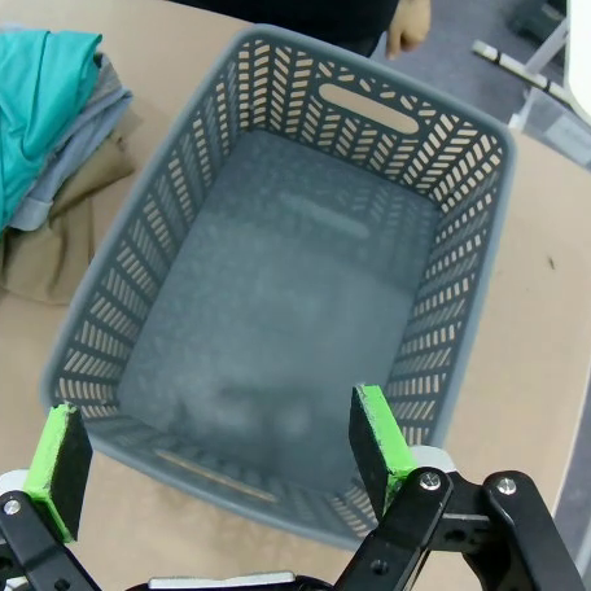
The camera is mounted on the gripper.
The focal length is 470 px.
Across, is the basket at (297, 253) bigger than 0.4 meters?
No.

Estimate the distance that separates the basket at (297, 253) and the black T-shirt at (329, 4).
0.333 meters.

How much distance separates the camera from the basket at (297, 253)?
0.407 meters.

